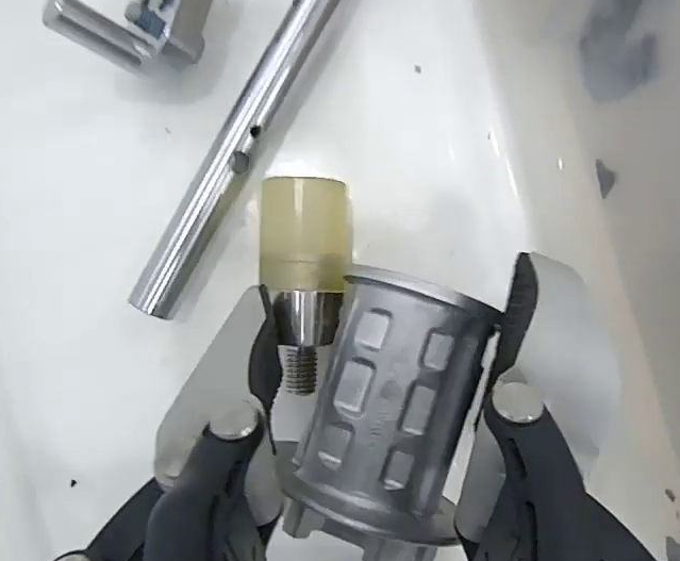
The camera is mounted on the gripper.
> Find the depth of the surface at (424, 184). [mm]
160 mm
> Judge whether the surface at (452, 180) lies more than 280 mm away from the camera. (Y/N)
N
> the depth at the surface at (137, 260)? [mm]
165 mm
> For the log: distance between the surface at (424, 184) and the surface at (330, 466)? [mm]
90 mm
